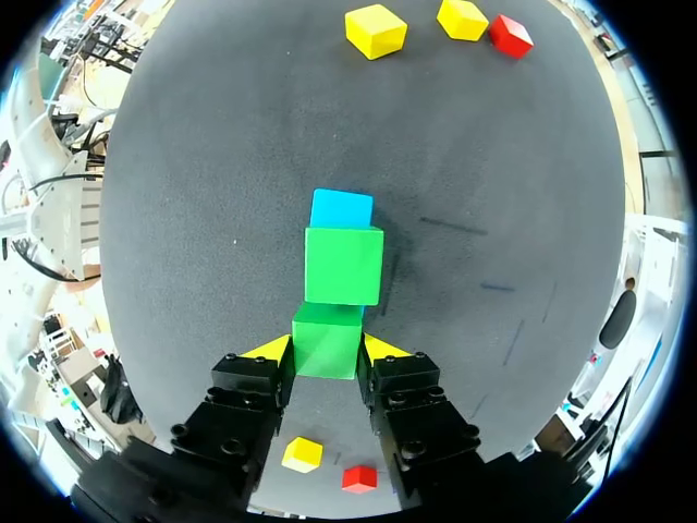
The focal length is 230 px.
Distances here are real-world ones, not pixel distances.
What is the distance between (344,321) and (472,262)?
0.101 meters

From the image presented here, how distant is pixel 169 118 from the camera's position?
0.462 ft

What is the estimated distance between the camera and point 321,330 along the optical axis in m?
0.095

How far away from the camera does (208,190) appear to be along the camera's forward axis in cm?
14.8

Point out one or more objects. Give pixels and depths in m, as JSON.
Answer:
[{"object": "blue cube", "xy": [341, 207], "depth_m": 0.112}]

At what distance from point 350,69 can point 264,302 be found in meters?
0.178

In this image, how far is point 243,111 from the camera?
0.443ft

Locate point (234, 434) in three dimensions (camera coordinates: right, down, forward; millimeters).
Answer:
(-29, 53, 47)

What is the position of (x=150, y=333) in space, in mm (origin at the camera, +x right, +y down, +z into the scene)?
(-202, 89, 184)

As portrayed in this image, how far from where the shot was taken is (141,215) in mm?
160

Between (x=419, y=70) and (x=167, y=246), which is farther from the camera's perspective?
(x=167, y=246)

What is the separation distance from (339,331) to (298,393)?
4.72 inches

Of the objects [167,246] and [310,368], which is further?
[167,246]

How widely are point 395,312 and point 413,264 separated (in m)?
0.035

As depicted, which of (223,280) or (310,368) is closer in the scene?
(310,368)

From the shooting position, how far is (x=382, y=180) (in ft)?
0.443

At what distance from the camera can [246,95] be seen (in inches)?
5.21

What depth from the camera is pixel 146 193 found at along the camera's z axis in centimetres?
15.5
